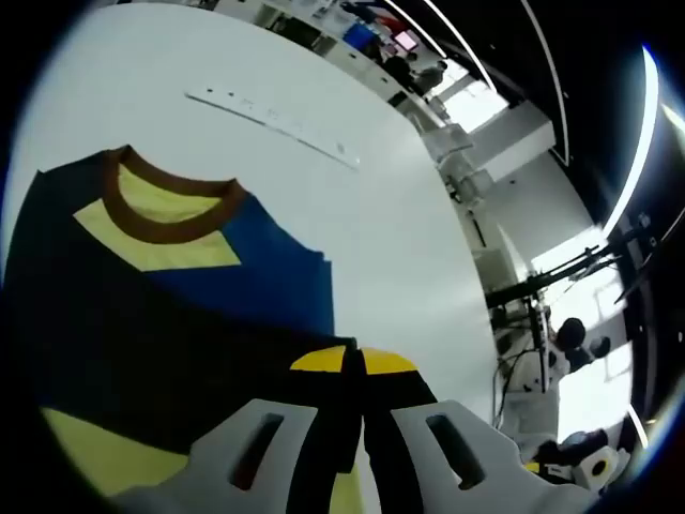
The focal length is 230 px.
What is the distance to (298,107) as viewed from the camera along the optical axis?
12.70 inches

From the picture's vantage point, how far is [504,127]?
9.545 ft

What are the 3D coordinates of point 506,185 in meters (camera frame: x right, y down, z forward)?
(3.158, -1.345, 3.705)

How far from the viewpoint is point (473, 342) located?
0.392 metres

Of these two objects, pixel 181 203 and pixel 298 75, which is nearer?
pixel 181 203

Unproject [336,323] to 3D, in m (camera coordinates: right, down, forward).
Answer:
(-0.014, 0.067, 0.204)

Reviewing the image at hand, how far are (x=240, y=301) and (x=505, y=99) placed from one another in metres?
6.385

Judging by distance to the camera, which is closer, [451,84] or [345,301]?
[345,301]

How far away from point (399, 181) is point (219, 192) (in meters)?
0.367

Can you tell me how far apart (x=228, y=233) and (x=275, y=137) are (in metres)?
0.161

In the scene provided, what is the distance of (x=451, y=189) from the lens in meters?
3.168

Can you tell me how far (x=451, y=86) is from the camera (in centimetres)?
475.4

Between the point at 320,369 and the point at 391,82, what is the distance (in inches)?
94.16

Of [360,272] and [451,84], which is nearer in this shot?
[360,272]

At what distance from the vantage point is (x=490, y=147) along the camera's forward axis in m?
3.114

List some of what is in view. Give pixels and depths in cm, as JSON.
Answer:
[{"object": "garment", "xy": [203, 311], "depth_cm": 12.7}, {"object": "thin strip", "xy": [273, 126], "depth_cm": 26.2}, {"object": "white desk", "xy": [396, 236], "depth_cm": 34.4}]

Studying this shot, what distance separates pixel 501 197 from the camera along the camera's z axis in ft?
12.425

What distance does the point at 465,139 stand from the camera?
5.960 feet
